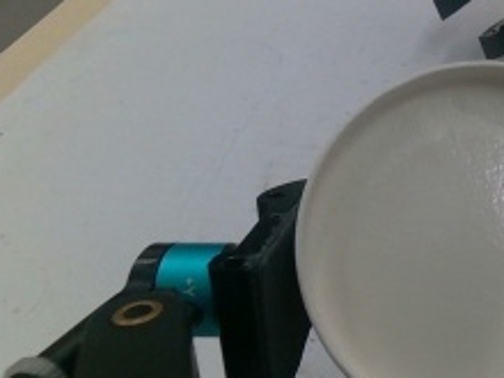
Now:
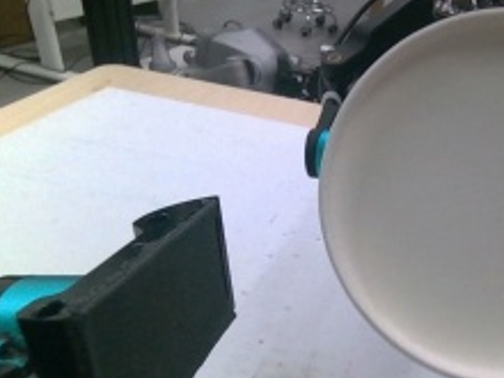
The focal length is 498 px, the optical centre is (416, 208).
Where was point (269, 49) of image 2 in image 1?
out of view
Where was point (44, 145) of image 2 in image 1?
out of view
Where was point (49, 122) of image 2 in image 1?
out of view
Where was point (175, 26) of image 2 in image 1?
out of view
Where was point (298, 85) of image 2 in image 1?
out of view
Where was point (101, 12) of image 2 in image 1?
out of view
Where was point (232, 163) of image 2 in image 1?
out of view
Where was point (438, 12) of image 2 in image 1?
out of view
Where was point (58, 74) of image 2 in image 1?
out of view
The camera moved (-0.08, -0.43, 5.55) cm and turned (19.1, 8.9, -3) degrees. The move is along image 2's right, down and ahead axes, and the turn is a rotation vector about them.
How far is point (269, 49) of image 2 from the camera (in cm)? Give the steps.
In image 1: out of view, so can't triangulate
Depth ≈ 206.7 cm
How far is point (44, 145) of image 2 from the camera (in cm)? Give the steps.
In image 1: out of view, so can't triangulate
Depth ≈ 44.8 cm
